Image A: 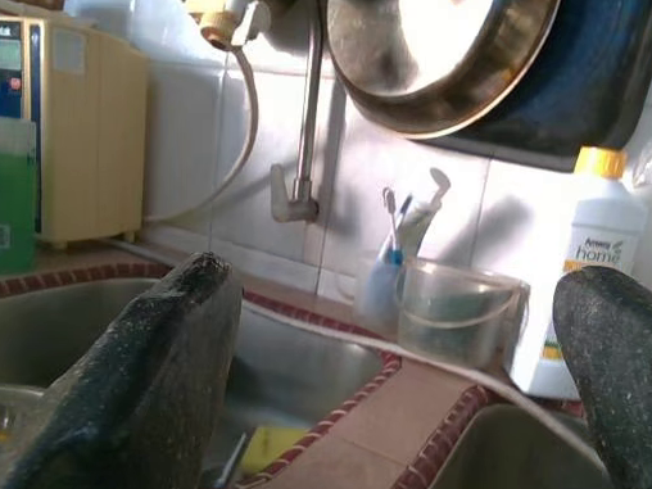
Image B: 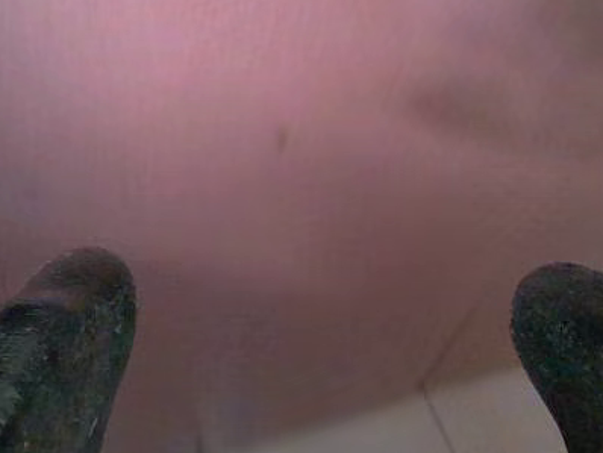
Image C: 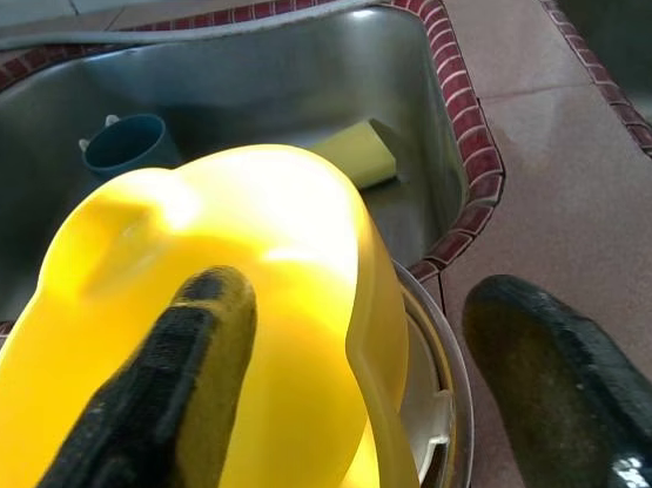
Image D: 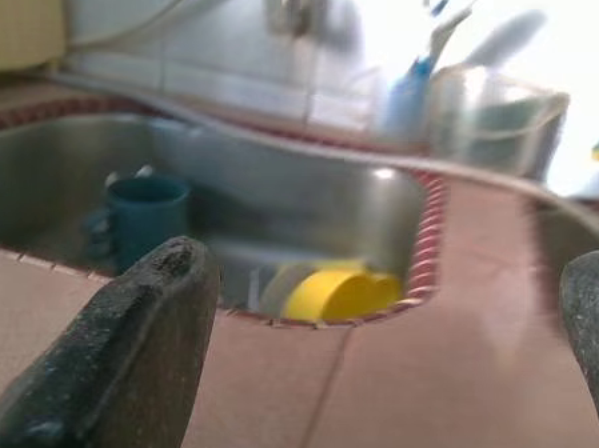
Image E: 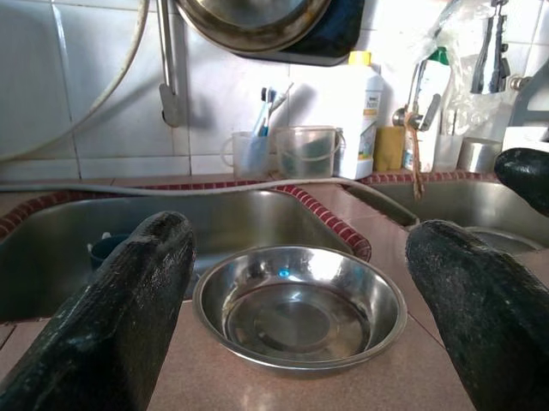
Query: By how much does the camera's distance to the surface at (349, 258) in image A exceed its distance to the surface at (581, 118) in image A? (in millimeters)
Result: 196 mm
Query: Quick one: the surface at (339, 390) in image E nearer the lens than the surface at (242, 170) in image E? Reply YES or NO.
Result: YES
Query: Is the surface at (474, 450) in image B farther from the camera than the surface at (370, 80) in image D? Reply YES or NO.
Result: YES
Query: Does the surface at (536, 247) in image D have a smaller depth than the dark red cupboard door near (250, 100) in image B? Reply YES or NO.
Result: NO
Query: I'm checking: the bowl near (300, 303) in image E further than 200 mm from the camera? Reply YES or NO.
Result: YES
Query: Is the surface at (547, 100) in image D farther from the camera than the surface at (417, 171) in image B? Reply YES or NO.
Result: YES
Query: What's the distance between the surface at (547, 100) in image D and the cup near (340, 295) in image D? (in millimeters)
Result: 267 mm
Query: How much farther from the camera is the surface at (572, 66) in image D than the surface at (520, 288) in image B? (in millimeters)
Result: 386 mm
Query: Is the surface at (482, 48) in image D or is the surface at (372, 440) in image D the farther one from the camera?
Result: the surface at (482, 48) in image D
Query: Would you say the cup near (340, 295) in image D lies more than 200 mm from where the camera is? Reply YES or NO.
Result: YES
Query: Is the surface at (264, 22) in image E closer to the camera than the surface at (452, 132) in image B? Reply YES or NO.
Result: NO
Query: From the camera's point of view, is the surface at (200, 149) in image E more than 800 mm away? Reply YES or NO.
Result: NO
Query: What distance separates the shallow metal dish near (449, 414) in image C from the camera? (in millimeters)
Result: 123 mm
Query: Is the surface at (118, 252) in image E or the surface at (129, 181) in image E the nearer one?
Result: the surface at (118, 252) in image E
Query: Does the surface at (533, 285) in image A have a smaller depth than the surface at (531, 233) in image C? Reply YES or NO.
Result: NO
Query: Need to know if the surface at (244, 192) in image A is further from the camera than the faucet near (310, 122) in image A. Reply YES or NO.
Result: YES
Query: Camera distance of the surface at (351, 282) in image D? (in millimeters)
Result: 425 mm
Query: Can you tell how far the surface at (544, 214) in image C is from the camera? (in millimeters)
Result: 201 mm
